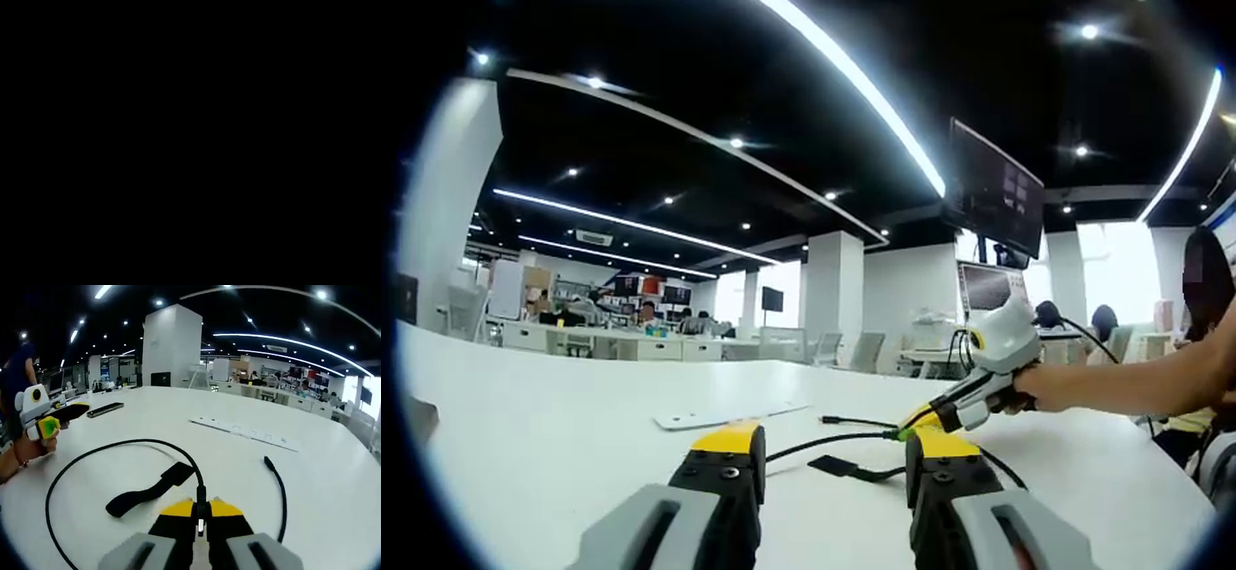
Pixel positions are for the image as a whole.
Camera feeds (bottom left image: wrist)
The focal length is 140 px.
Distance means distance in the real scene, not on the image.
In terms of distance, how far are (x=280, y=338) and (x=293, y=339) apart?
47.0cm

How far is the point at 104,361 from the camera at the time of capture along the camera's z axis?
4995 mm

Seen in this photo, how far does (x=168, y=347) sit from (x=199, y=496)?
2.909 metres

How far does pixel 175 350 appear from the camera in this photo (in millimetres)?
2454

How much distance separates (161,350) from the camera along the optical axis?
2547mm

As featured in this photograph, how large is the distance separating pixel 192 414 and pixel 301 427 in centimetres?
38.7

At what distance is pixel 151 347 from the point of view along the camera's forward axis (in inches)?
105.95

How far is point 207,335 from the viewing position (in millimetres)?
4247

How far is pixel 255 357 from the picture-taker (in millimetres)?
4949

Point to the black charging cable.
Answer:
(142, 441)

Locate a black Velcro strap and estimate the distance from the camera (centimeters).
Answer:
(147, 493), 14.6 centimeters

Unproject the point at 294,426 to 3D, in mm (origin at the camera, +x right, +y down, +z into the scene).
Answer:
(351, -7, 375)

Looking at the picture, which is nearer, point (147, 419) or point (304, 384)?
point (147, 419)

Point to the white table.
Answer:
[317, 483]

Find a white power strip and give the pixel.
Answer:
(241, 431)

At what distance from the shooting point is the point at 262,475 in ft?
0.588

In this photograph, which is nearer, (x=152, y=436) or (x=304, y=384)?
(x=152, y=436)

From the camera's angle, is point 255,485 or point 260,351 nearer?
point 255,485

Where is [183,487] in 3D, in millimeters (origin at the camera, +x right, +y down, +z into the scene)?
(-9, 76, 165)

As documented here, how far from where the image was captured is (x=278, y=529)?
94 mm

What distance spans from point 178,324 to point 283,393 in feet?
7.747
